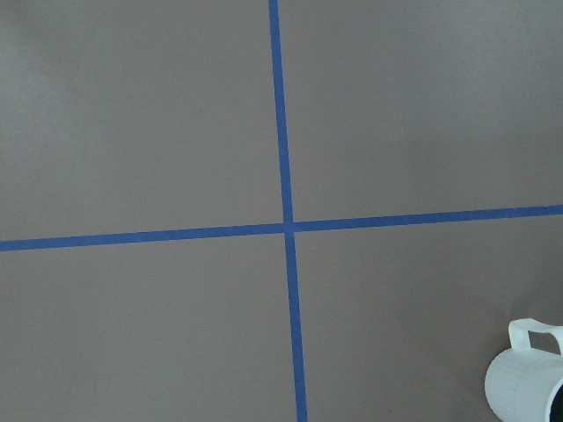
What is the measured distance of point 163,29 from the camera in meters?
0.438

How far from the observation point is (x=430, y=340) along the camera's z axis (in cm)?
40.4

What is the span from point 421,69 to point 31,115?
41.3 cm

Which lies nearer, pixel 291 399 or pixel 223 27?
pixel 291 399

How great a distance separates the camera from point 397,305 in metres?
0.408

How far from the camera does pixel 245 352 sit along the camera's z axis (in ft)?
1.308

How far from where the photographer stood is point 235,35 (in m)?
0.439

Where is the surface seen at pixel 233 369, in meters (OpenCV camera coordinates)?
(-0.047, 0.152, 0.396)

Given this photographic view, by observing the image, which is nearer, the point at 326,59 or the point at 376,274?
the point at 376,274

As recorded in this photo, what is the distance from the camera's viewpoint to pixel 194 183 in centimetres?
41.8

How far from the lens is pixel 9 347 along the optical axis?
39.4 centimetres

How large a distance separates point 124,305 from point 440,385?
319 mm

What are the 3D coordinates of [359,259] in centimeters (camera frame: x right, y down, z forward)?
(7.8, 4.7, 41.2)

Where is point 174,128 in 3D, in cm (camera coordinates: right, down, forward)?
(-11.1, -8.8, 42.4)

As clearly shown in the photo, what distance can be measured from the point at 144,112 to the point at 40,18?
15.8cm

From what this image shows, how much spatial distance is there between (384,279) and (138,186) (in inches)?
10.46

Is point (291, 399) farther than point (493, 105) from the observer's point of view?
No

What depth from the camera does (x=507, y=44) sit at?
444mm

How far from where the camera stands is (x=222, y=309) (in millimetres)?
403

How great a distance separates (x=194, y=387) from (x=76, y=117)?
0.298m

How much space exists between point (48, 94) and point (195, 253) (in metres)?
0.228
